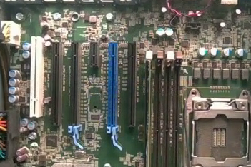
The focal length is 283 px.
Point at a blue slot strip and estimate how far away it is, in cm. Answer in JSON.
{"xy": [113, 88], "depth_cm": 30.4}
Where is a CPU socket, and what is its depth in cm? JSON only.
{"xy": [219, 130], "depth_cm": 30.6}
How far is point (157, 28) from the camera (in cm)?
31.0
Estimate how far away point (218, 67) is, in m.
0.31
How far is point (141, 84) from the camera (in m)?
0.31
